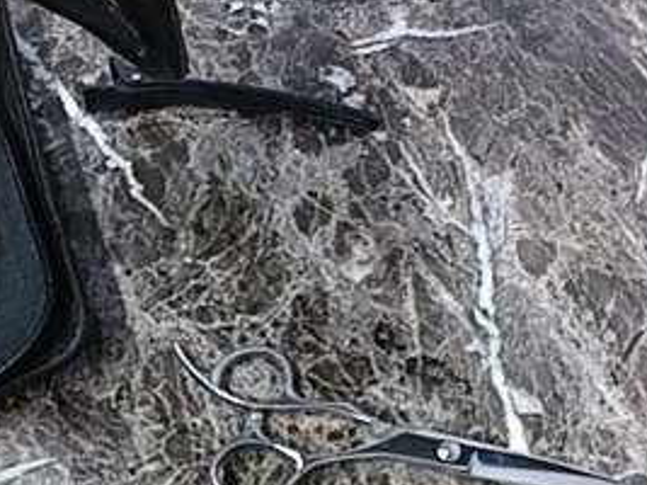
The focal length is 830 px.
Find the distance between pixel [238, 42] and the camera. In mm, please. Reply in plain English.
Around 357 millimeters.

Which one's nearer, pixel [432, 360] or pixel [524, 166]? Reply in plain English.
Pixel [432, 360], by the look of it.

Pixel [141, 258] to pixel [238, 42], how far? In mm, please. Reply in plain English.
Roughly 114 millimeters in a straight line.

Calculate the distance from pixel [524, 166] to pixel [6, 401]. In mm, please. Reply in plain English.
Looks like 215 millimeters.

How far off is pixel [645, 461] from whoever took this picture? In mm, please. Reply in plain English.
About 264 millimeters from the camera.

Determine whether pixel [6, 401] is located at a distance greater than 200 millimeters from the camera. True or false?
true

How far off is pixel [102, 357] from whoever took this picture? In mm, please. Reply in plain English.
Estimated at 276 millimeters.

